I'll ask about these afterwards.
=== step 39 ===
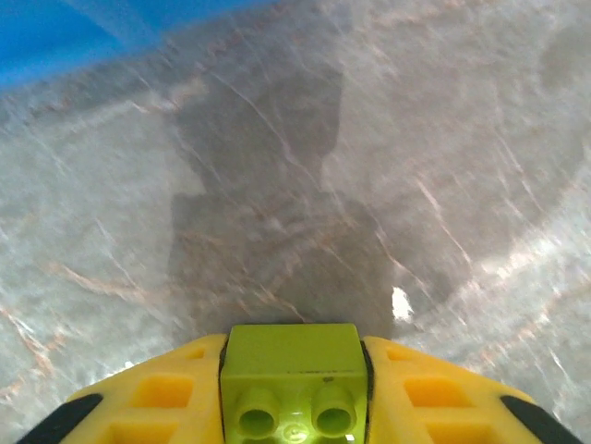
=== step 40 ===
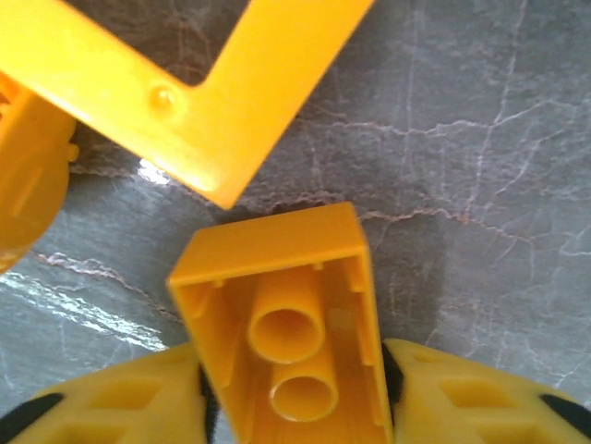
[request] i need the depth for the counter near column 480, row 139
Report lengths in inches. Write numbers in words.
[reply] three inches
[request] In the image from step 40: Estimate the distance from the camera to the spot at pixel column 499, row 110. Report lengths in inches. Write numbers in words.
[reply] three inches
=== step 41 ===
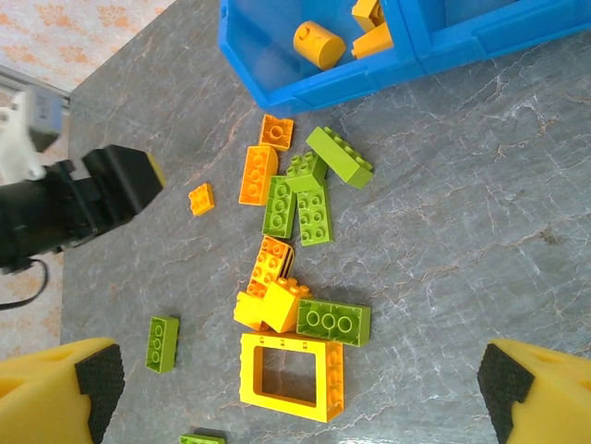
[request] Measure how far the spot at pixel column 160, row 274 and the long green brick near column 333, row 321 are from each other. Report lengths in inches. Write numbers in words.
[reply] eleven inches
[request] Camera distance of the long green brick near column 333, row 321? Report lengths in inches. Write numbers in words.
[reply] twelve inches
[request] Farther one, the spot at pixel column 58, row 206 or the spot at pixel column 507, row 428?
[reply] the spot at pixel column 58, row 206
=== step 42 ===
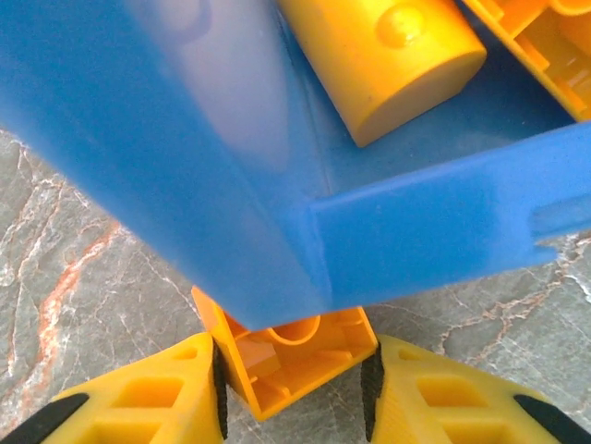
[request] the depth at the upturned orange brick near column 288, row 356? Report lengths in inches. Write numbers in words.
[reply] four inches
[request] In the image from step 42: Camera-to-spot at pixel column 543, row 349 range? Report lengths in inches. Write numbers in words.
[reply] four inches
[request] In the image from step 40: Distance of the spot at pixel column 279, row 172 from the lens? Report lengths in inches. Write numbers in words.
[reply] three inches
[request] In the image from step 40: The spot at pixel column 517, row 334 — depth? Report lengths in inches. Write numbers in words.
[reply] four inches
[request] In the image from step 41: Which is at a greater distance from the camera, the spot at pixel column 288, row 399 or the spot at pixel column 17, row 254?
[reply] the spot at pixel column 288, row 399
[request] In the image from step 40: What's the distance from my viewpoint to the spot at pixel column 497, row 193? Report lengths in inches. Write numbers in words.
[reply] three inches
